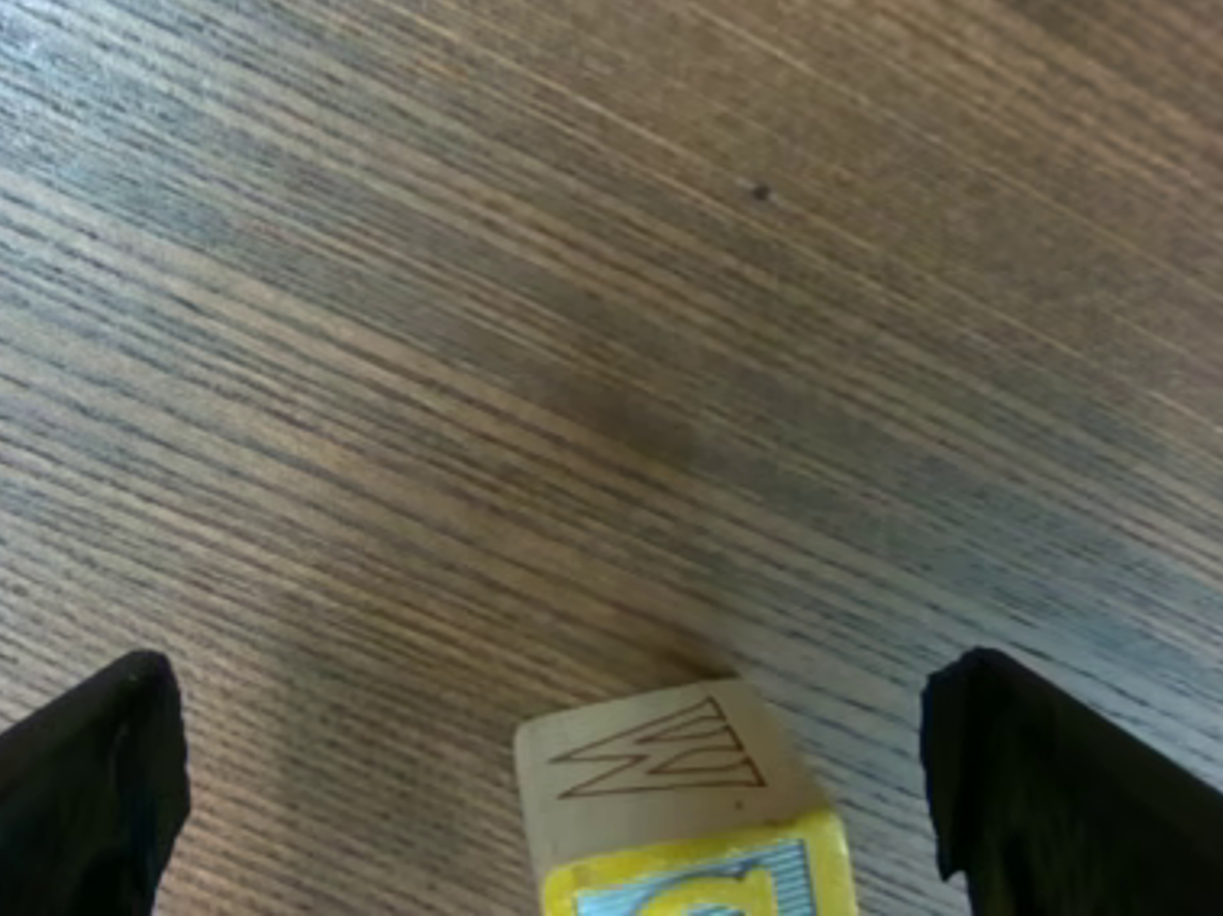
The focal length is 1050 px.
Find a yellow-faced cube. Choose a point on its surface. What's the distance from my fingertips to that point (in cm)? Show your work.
Where the fingertips would meet: pixel (562, 708), depth ≈ 9.5 cm
Yellow-faced cube: pixel (676, 804), depth ≈ 10.3 cm
Ahead = object depth − fingertip depth = 10.3 − 9.5 = 0.8 cm
Right of the fingertips ≈ 1.1 cm
Down from the fingertips ≈ 1.2 cm
Total distance = √(ahead² + right² + down²) = √(0.8² + 1.1² + 1.2²) = 1.8 cm
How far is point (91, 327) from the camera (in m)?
0.117
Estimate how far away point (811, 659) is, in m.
0.131
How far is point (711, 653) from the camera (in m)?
0.130
